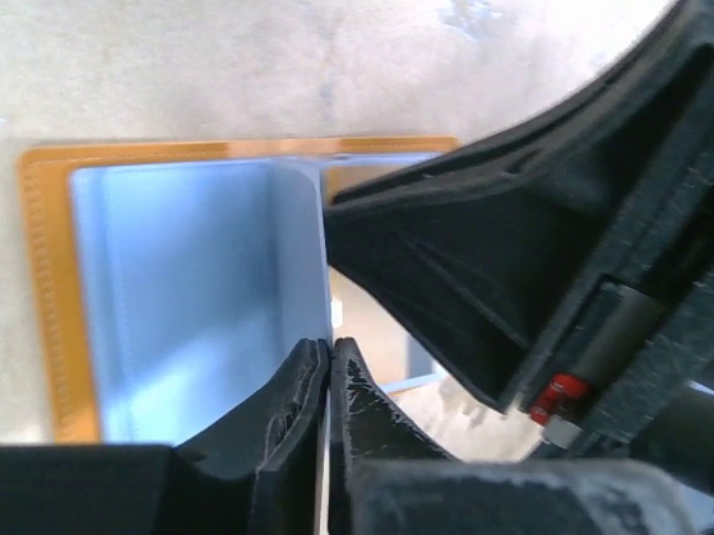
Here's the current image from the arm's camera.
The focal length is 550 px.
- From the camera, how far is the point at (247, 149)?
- The camera is 7.0 in from the point at (247, 149).
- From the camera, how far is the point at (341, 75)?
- The camera is 7.6 in from the point at (341, 75).
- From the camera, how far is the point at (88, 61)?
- The camera is 5.7 in from the point at (88, 61).
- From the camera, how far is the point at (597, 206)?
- The camera is 4.3 in from the point at (597, 206).
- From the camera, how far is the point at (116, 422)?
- The camera is 6.5 in from the point at (116, 422).
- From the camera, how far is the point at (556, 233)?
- The camera is 4.8 in from the point at (556, 233).
